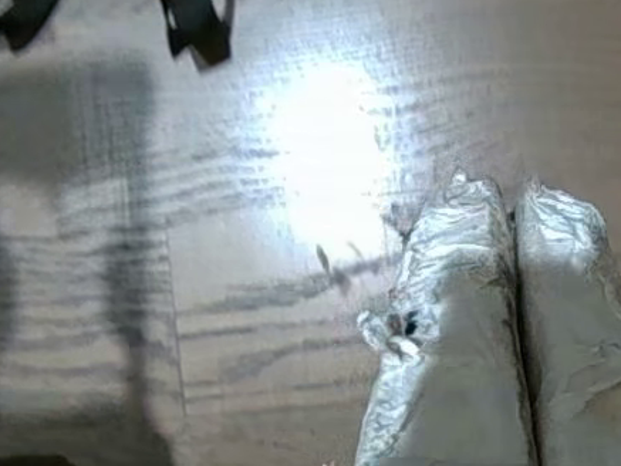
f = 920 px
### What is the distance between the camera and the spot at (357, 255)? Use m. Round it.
0.58 m

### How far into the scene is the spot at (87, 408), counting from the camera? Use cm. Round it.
61 cm

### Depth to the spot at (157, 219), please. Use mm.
601 mm

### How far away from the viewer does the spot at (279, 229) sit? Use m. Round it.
0.59 m

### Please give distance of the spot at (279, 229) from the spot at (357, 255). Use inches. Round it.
2 in

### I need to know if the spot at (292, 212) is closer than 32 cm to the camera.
No

